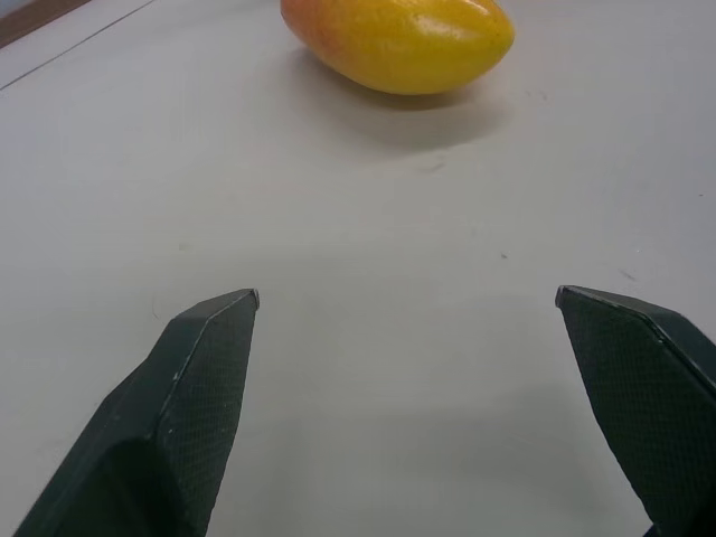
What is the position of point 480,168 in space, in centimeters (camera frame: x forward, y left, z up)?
(16.4, -4.6, 3.8)

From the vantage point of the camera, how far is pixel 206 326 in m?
0.072

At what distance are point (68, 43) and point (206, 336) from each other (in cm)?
37.2

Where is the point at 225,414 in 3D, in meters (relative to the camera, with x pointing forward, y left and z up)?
(0.079, 0.024, -0.026)

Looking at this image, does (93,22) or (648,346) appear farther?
(93,22)

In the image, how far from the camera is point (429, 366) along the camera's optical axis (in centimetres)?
11.9

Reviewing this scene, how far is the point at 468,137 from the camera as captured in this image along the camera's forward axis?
0.571ft

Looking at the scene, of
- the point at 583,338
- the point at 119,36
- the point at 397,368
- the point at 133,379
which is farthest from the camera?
the point at 119,36

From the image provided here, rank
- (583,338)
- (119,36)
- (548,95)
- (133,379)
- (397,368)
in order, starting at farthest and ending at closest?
(119,36)
(548,95)
(397,368)
(583,338)
(133,379)

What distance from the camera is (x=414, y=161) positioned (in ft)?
0.568

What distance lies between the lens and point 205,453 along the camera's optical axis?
69 mm

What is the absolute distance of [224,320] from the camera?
80 millimetres

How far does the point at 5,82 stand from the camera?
12.49 inches

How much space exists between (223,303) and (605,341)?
0.073 meters

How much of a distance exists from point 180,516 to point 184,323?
1.14 inches

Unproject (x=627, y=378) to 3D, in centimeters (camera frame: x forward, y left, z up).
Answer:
(7.5, -4.7, -1.9)

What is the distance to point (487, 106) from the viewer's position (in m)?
0.181

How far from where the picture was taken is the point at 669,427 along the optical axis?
65mm

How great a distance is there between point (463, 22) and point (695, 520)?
15.5 centimetres

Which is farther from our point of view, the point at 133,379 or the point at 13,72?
the point at 13,72

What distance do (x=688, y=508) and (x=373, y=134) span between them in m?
0.159

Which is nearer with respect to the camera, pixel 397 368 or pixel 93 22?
pixel 397 368

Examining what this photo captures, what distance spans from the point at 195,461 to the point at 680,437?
72 mm
